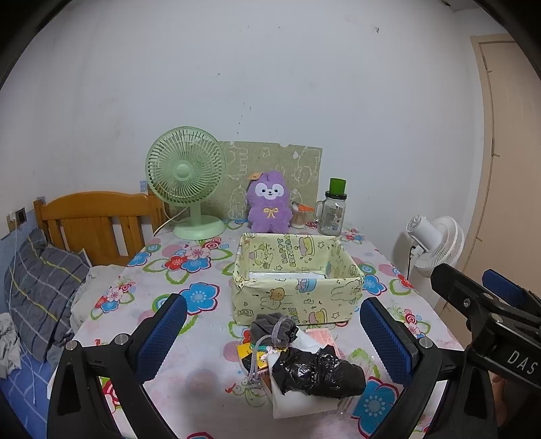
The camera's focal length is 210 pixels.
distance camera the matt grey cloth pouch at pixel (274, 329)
24.8 centimeters
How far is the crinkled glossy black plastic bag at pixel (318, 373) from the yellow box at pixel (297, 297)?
12.9 centimeters
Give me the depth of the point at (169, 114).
58.5 centimeters
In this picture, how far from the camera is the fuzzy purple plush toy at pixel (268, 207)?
63.5 centimeters
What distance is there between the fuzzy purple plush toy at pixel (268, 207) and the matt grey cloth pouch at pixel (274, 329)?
43.9 centimeters
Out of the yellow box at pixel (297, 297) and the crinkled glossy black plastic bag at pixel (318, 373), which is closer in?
the crinkled glossy black plastic bag
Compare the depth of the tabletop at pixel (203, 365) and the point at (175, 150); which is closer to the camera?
the tabletop at pixel (203, 365)
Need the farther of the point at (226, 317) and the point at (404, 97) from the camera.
the point at (404, 97)
